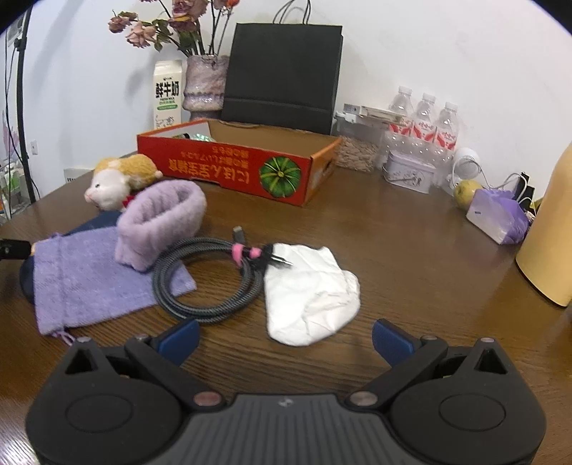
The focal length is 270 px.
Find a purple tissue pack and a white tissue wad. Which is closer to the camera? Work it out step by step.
Purple tissue pack: at (493, 212), depth: about 36.9 cm
White tissue wad: at (312, 297), depth: about 19.9 cm
Comparison: 19.9 < 36.9
Closer: white tissue wad
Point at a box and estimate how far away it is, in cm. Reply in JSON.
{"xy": [167, 76], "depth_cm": 47.3}
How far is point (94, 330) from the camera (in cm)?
15.5
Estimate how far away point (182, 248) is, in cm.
21.9
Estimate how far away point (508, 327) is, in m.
0.20
